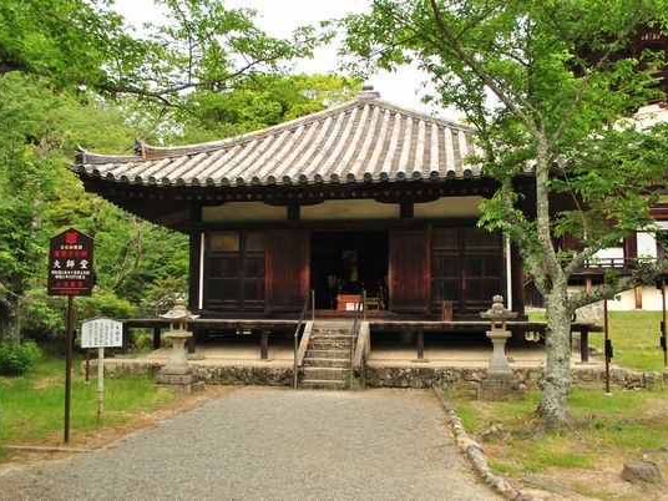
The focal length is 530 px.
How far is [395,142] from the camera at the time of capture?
14.1 metres

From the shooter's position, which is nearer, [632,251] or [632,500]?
[632,500]

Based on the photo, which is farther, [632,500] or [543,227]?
[543,227]

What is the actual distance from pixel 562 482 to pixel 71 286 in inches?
253

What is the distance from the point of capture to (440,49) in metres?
7.69

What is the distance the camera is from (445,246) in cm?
1269

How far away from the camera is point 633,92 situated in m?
7.88

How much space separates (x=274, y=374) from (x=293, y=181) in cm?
411

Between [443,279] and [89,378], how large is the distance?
8.25 m

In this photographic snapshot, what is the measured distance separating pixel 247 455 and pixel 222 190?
7538 millimetres

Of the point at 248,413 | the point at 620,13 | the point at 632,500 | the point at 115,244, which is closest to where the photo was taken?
the point at 632,500

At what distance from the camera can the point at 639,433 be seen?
7.07 m

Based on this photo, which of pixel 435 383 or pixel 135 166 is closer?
pixel 435 383

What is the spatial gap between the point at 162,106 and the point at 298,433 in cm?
543

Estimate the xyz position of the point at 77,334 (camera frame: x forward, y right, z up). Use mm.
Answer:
(15665, -7471, -2455)

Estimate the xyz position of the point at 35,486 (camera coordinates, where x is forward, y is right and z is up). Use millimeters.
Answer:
(5203, -2890, -2288)

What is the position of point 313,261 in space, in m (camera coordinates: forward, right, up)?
(20.15, -0.77, -0.40)

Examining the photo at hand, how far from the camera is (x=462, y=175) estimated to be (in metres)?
10.9

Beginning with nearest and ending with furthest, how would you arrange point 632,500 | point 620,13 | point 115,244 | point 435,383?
point 632,500 < point 620,13 < point 435,383 < point 115,244

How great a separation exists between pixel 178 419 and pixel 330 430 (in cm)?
244

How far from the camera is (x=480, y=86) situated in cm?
819

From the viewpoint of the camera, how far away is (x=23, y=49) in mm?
6061

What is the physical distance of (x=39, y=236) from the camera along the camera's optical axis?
15.4 meters
